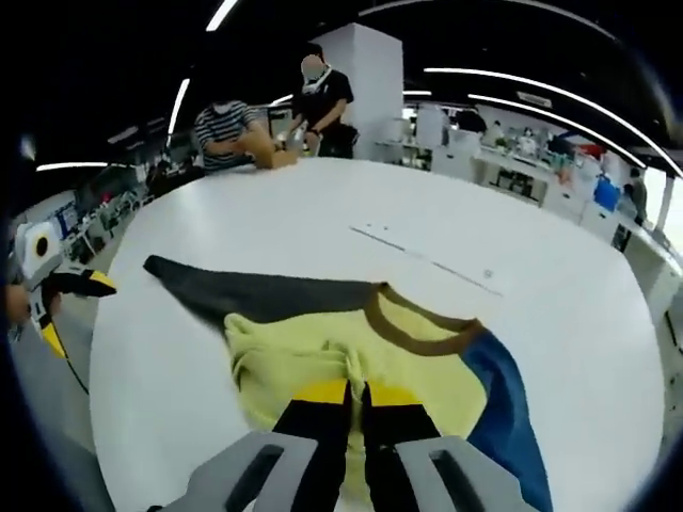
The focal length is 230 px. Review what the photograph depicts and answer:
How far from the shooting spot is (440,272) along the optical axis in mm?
311

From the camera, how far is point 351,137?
4.505ft

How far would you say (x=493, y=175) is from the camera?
11.190 ft

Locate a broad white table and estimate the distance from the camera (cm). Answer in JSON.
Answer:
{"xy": [320, 235], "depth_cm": 41.3}

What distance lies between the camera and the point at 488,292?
271mm

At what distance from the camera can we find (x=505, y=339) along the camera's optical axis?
208 mm

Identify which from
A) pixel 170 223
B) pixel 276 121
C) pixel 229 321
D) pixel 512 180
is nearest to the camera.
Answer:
pixel 229 321

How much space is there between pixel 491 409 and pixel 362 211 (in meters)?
0.448

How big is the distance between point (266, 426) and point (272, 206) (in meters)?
0.546

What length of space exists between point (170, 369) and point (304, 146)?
1.412 m

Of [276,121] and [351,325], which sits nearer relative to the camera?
[351,325]

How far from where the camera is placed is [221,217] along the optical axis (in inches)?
21.33

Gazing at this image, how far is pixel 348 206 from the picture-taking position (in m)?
0.527

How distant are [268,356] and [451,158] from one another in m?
2.271

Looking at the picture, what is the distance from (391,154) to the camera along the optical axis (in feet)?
8.667

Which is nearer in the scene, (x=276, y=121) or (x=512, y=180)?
(x=512, y=180)

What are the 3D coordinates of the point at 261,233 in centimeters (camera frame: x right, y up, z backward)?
(-18.6, 8.4, -43.4)

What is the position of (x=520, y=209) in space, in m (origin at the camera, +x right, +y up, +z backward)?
(0.531, 0.205, -0.552)
